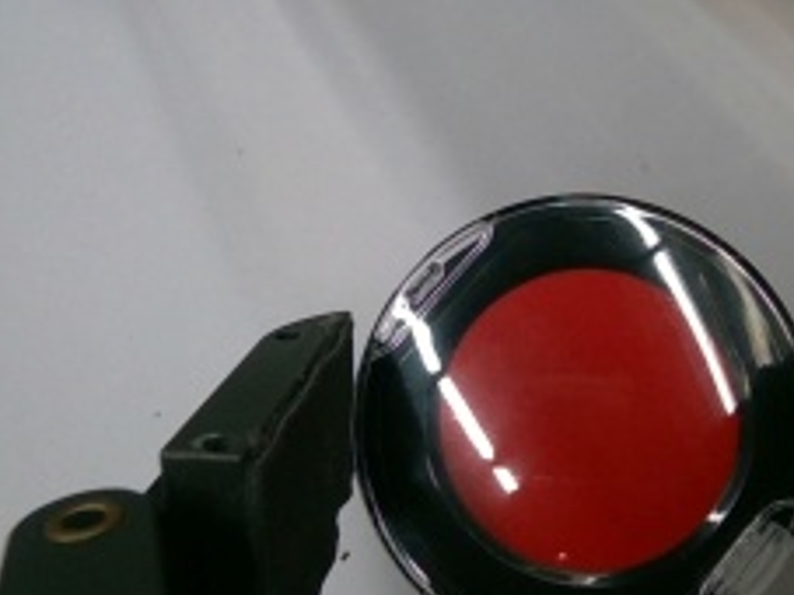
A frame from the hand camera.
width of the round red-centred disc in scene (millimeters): 33
